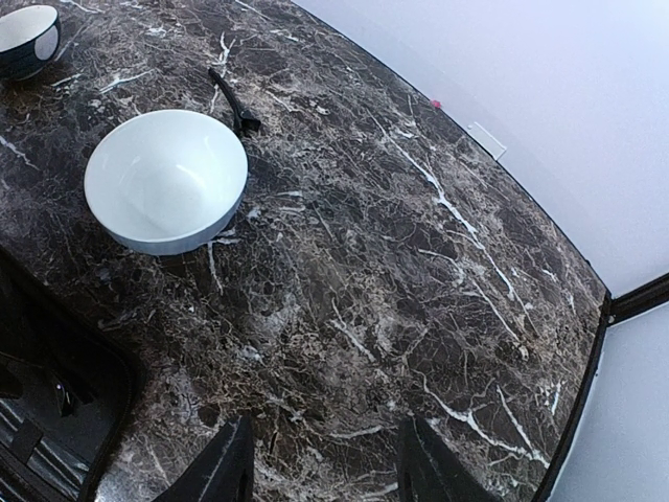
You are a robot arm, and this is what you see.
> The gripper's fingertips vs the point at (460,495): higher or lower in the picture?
In the picture, the gripper's fingertips appear higher than the point at (460,495).
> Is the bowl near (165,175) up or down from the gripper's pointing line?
Move up.
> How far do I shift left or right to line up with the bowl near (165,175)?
13.2 centimeters left or so.
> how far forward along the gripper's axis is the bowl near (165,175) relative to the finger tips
Approximately 20.9 centimeters.
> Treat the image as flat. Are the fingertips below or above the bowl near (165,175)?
The fingertips appear below the bowl near (165,175) in the image.
